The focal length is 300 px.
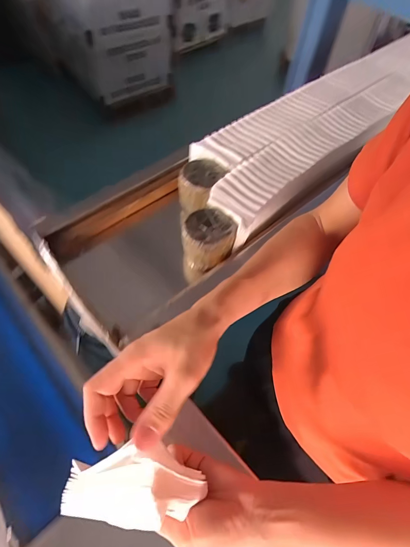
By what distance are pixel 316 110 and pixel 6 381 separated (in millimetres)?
785

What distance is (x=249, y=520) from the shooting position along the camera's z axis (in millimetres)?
275

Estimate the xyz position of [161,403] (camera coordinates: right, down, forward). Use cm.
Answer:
(-3.5, 10.4, 24.0)

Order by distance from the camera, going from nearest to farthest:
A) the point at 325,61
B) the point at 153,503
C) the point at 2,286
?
1. the point at 153,503
2. the point at 2,286
3. the point at 325,61

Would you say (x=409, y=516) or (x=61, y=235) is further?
(x=61, y=235)

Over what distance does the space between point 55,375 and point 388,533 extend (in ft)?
1.543

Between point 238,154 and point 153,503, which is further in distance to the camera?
point 238,154

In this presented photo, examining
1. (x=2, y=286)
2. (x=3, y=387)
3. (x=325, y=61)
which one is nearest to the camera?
(x=3, y=387)

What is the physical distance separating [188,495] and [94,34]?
9.553 feet

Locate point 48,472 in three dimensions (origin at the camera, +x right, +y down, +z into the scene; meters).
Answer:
(-0.222, 0.282, 0.424)

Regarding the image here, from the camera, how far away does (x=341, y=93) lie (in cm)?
68.4

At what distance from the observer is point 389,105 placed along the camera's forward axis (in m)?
0.654

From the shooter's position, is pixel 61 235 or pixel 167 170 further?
pixel 167 170

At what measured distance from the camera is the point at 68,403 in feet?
1.543

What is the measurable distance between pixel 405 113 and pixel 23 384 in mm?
604

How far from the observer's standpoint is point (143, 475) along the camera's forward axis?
0.238 m

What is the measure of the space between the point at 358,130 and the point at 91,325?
25.06 inches

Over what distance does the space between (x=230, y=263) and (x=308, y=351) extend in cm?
20.4

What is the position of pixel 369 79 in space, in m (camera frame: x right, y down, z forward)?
(0.396, -0.468, 0.719)

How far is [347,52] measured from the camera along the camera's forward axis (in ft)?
3.527

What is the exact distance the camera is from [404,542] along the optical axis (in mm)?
273

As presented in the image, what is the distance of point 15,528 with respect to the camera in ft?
1.266

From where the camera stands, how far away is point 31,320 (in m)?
0.528
